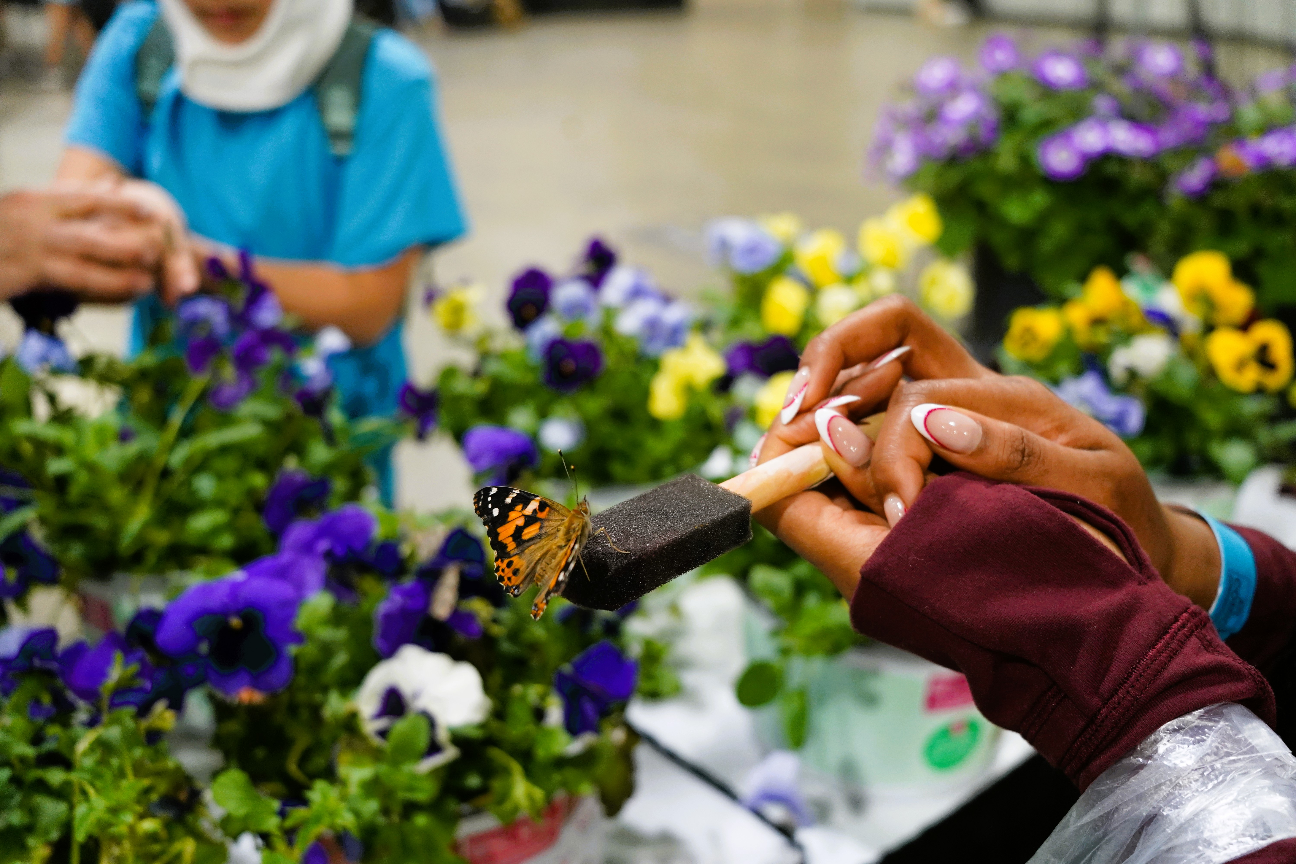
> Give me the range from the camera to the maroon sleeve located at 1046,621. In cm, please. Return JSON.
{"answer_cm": 51.3}
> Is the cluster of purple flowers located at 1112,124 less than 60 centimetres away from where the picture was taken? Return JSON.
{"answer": false}
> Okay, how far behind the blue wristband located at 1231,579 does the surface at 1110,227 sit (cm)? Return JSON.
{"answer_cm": 85.2}
